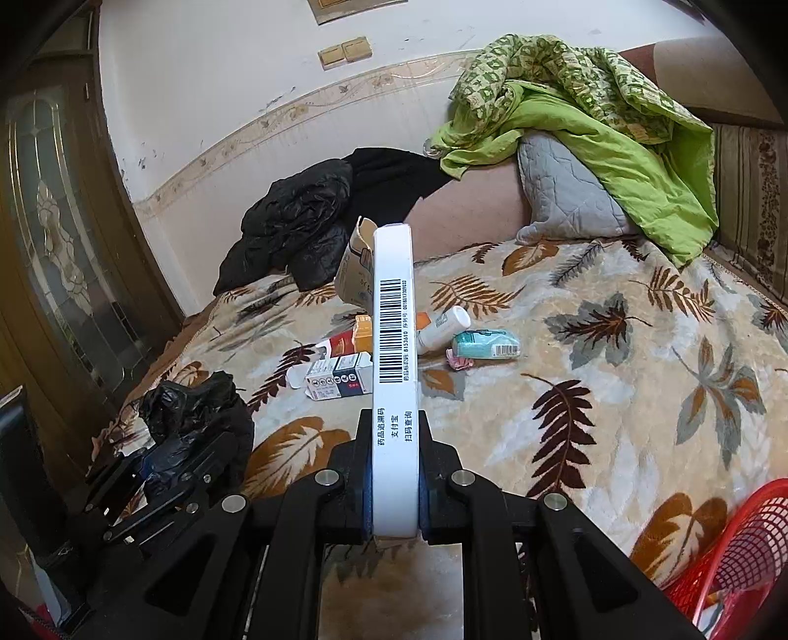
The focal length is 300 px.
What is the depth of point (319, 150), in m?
0.859
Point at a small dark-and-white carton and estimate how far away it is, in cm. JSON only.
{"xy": [338, 379], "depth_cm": 35.2}
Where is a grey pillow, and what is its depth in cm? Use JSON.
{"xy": [566, 196], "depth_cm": 49.5}
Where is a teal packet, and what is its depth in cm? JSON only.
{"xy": [487, 343], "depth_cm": 31.6}
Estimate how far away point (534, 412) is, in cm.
25.2
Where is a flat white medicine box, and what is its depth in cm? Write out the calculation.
Pixel: (394, 344)
Opposite edges: (372, 381), (417, 381)
Span in the image = 417 - 372 = 45 px
Real span ~ 1.4 cm
Distance = focal length * real span / span in the image = 300 * 1.4 / 45 = 9.3 cm
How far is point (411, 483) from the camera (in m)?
0.080
